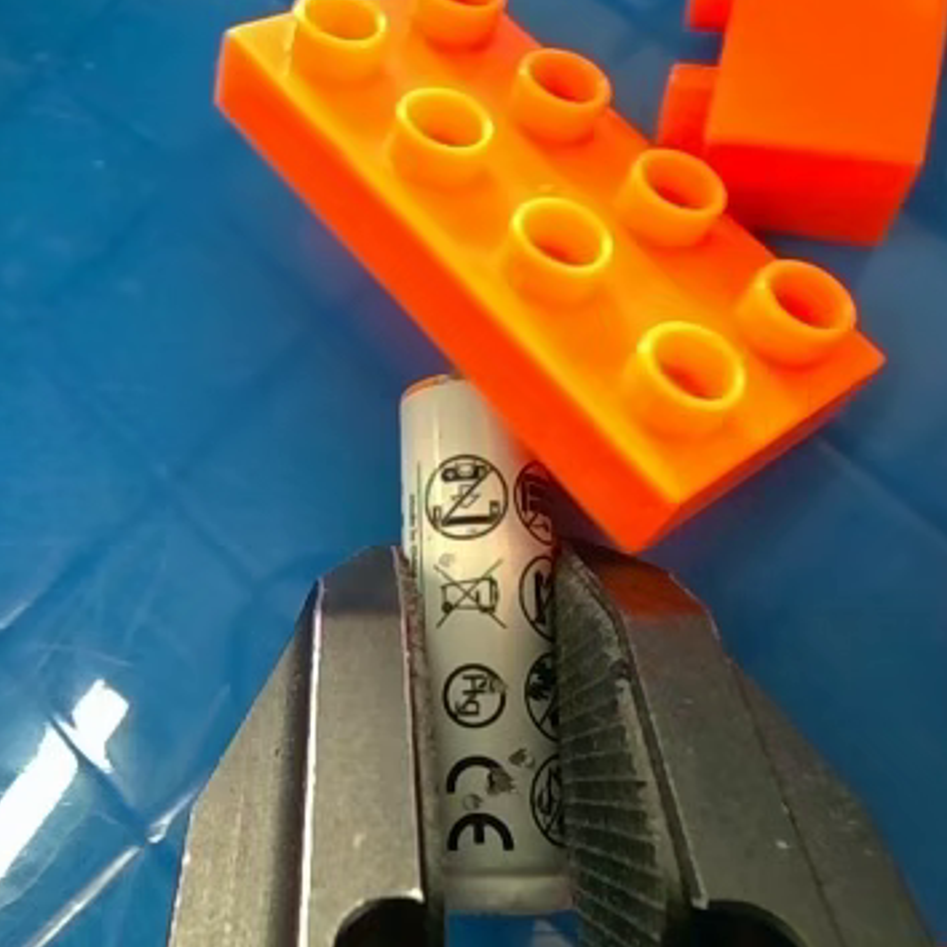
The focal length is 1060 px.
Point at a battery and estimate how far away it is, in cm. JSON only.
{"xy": [477, 501], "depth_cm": 9.3}
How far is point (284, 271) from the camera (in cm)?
12.4
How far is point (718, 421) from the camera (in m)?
0.089
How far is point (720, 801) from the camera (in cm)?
6.4
